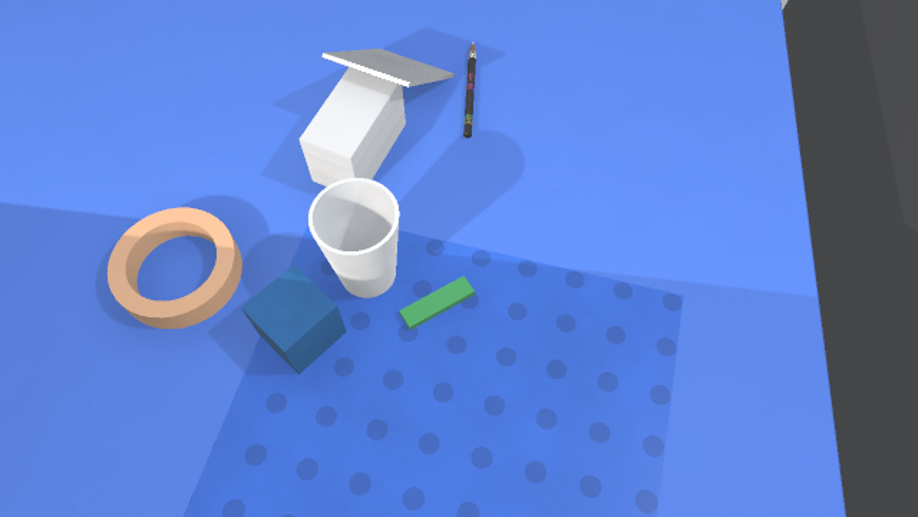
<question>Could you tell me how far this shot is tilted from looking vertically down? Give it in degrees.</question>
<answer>28°</answer>
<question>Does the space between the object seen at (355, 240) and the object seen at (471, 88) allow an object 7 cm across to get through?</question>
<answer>yep</answer>
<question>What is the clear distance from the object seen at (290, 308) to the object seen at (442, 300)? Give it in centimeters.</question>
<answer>5 cm</answer>
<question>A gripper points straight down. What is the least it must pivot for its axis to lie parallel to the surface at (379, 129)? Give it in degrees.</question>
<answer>1°</answer>
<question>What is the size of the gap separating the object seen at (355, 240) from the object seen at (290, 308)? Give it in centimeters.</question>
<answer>2 cm</answer>
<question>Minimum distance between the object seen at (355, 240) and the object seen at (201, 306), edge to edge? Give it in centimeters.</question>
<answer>8 cm</answer>
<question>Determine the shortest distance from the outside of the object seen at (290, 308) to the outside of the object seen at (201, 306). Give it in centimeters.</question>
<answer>4 cm</answer>
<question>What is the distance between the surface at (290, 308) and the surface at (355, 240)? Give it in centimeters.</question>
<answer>9 cm</answer>
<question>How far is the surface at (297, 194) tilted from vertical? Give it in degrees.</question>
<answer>90°</answer>
